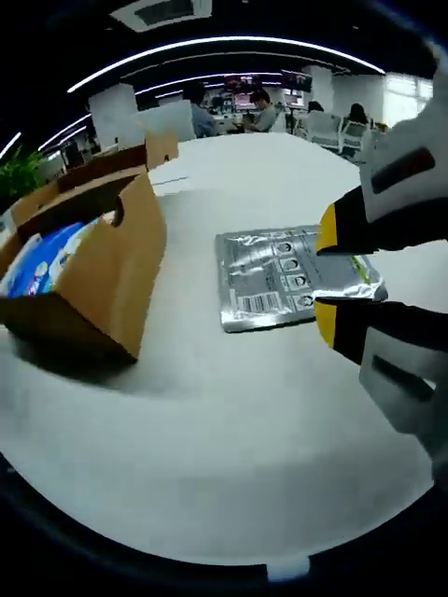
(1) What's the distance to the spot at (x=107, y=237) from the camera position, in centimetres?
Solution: I'd say 11.2 centimeters.
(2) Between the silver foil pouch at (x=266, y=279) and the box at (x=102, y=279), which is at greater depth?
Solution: That would be the silver foil pouch.
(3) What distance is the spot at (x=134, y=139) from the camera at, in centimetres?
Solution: About 77.2 centimeters from the camera.
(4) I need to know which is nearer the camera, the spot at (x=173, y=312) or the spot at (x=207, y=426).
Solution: The closer one is the spot at (x=207, y=426).
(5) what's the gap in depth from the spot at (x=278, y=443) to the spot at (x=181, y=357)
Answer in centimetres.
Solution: My estimate is 4.6 centimeters.
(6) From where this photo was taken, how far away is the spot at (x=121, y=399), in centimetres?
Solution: About 11.7 centimeters from the camera.
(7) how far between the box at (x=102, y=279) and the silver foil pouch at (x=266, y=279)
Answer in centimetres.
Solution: Estimated: 13.4 centimeters.
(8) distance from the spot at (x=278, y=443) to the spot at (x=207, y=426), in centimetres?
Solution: I'd say 4.8 centimeters.
